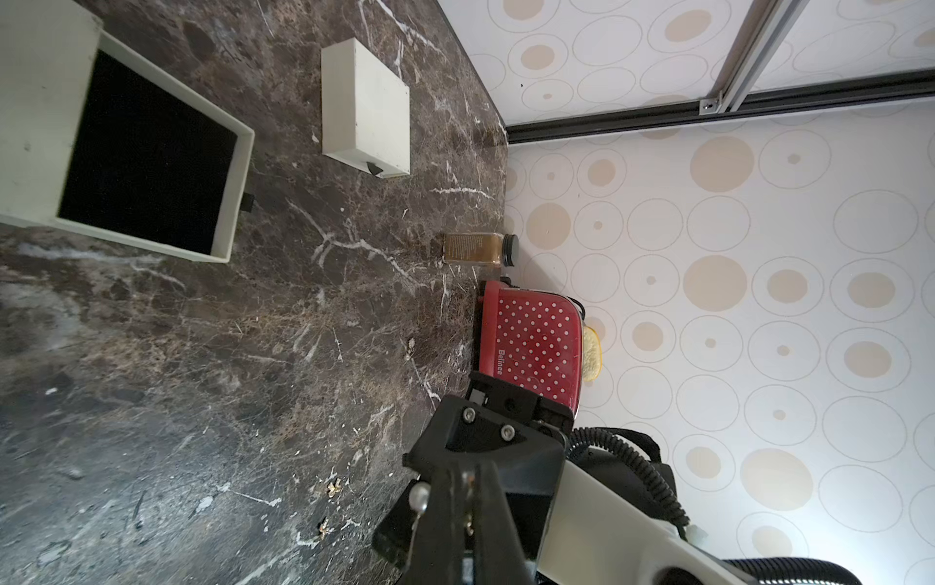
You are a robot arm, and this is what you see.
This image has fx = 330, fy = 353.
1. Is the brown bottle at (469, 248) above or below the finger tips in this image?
above
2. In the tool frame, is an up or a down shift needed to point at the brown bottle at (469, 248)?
down
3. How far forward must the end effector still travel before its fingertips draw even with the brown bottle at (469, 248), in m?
about 0.379 m
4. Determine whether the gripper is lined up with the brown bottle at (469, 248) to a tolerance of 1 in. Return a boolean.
false
